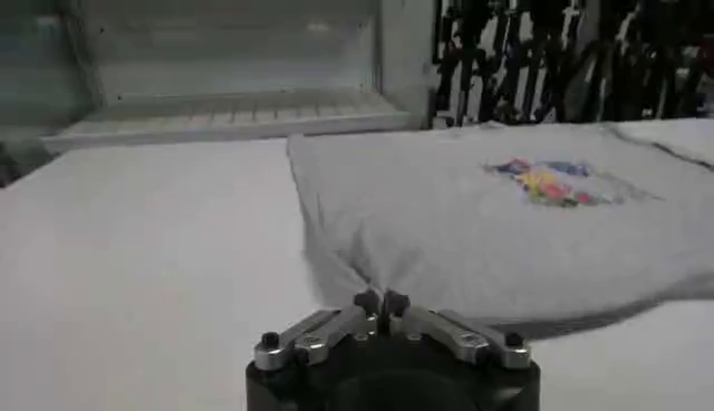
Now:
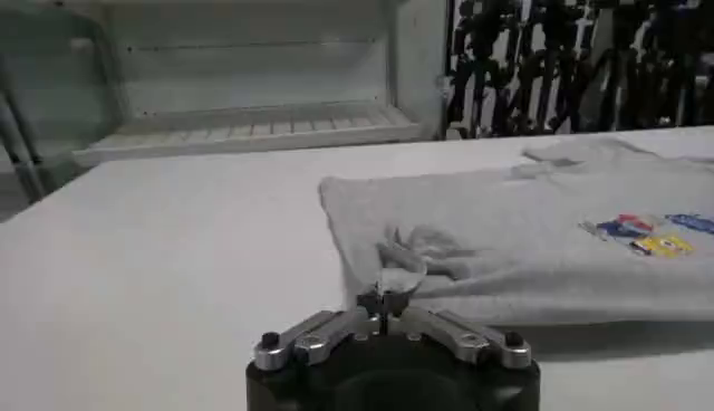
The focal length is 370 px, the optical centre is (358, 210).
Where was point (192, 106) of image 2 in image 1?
[170, 91]
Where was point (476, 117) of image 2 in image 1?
[463, 107]
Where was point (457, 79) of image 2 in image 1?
[444, 68]
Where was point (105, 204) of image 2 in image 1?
[74, 196]
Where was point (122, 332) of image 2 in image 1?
[88, 337]
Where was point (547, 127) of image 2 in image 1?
[532, 118]
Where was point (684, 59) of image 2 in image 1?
[666, 52]
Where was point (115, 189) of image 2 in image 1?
[85, 179]
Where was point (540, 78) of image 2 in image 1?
[527, 68]
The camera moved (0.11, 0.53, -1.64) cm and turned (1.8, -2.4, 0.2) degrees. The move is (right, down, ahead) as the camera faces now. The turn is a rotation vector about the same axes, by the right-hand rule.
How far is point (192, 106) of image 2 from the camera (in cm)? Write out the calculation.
Same point in image 1: (170, 91)
Lens distortion: small
Without the rotation = (170, 91) rotated by (-1.8, 2.4, -0.2) degrees = (190, 107)
Disparity in x = 190 - 192 = -2 px, too small to triangulate
Depth: about 126.8 cm
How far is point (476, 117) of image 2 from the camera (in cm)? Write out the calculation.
Same point in image 1: (463, 107)
Lens distortion: small
Without the rotation = (463, 107) rotated by (-1.8, 2.4, -0.2) degrees = (479, 118)
Disparity in x = 479 - 476 = 3 px, too small to triangulate
Depth: about 117.1 cm
